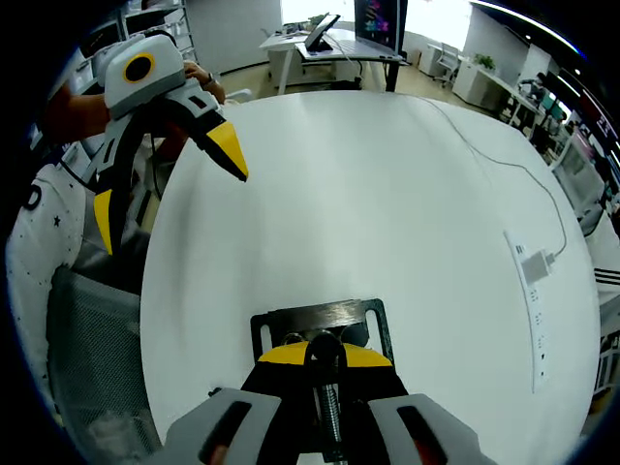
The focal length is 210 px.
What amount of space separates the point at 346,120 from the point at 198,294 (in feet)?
1.275

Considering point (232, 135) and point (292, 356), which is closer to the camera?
point (292, 356)

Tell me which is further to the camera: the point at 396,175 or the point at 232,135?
the point at 396,175

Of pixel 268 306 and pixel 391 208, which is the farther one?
pixel 391 208

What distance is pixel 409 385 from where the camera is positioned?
165 mm

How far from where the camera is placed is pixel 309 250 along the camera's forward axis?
233mm

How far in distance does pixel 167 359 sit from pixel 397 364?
0.884ft

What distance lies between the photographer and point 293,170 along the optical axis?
287 millimetres

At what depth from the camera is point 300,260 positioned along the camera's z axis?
228 millimetres

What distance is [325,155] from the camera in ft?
0.988

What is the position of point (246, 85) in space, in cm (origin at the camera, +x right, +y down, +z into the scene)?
(-100.1, -222.7, 209.1)

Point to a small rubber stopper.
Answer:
(324, 349)

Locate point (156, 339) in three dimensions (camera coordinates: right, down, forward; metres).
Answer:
(-0.209, 0.121, 0.183)

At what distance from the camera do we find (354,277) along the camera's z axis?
0.716 ft

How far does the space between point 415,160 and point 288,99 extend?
13.12 inches

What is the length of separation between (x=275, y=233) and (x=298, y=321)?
11.8cm

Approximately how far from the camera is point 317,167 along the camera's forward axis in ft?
0.951

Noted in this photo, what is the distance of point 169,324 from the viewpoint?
0.194 metres
